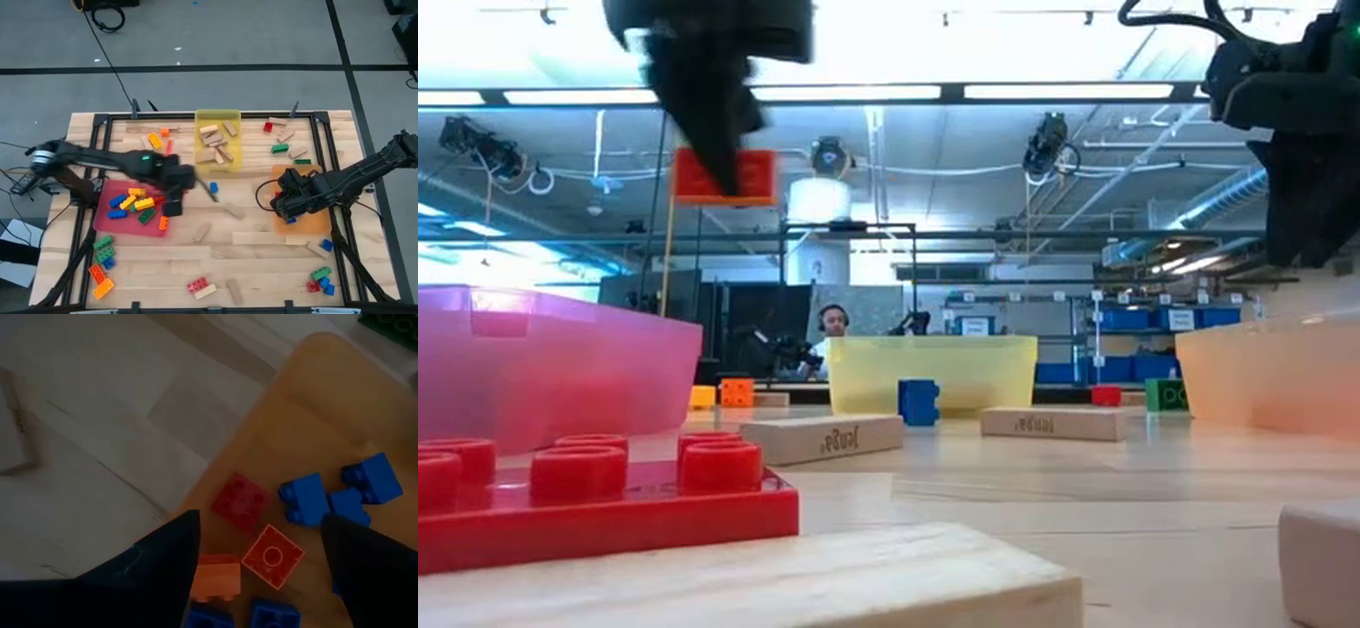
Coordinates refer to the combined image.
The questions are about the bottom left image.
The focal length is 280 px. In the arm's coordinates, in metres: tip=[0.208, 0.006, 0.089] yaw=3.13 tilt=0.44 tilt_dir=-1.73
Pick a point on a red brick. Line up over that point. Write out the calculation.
Red brick: pixel (241, 501)
Spot straight below the gripper: (245, 507)
Error right in the picture ≈ -0.002 m
Error up in the picture ≈ 0.005 m
Picture right, in the arm's axes = (cos(yaw), sin(yaw)) = (cos(3.13), sin(3.13)) = (-1.000, 0.012)
Picture up, in the arm's axes = (-sin(yaw), cos(yaw)) = (-0.012, -1.000)
Move = error right × picture right + error up × picture up = -0.002 × (-1.000, 0.012) + 0.005 × (-0.012, -1.000) = (0.002, -0.005) m
Target = tip + move = (0.208, 0.006) + (0.002, -0.005) = (0.210, 0.001) m
Distance to move = √(0.002² + (-0.005)²) = 0.005 m
Lined up before the move (within 0.02 m)? 0.005 < 0.02, so yes
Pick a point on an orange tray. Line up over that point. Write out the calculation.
Orange tray: pixel (366, 410)
Spot straight below the gripper: (245, 507)
Error right in the picture ≈ 0.083 m
Error up in the picture ≈ 0.068 m
Picture right, in the arm's axes = (cos(yaw), sin(yaw)) = (cos(3.13), sin(3.13)) = (-1.000, 0.012)
Picture up, in the arm's axes = (-sin(yaw), cos(yaw)) = (-0.012, -1.000)
Move = error right × picture right + error up × picture up = 0.083 × (-1.000, 0.012) + 0.068 × (-0.012, -1.000) = (-0.084, -0.067) m
Target = tip + move = (0.208, 0.006) + (-0.084, -0.067) = (0.124, -0.061) m
Distance to move = √((-0.084)² + (-0.067)²) = 0.107 m
Lined up before the move (within 0.02 m)? 0.107 ≥ 0.02, so no
